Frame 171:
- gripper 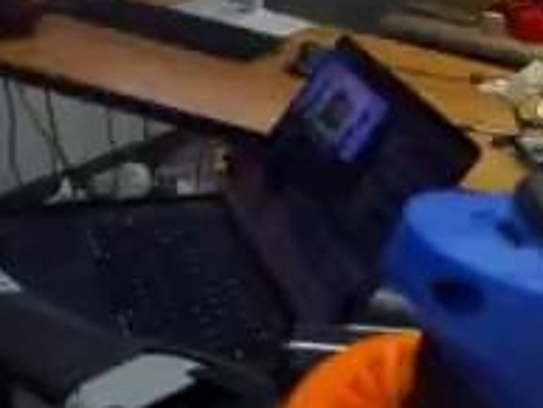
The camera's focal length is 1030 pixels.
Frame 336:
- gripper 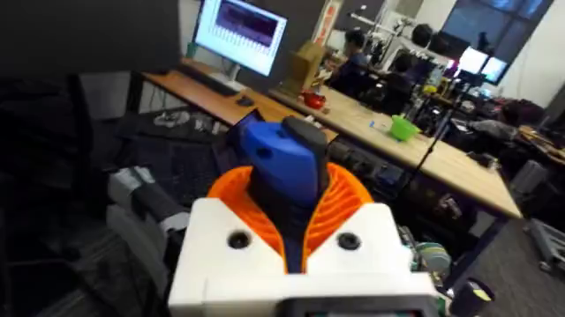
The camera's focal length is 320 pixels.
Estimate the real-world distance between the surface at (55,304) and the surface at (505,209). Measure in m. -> approx. 2.43 m
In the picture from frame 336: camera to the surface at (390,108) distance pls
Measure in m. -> approx. 3.95 m
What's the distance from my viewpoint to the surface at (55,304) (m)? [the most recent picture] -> approx. 1.43 m
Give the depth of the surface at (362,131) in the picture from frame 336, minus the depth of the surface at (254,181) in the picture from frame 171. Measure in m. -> 1.23 m
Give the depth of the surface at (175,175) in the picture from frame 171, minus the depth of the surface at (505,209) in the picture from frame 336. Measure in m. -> 1.50 m
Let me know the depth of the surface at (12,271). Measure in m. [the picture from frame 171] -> approx. 1.01 m
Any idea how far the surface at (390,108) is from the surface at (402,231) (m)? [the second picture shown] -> approx. 3.03 m
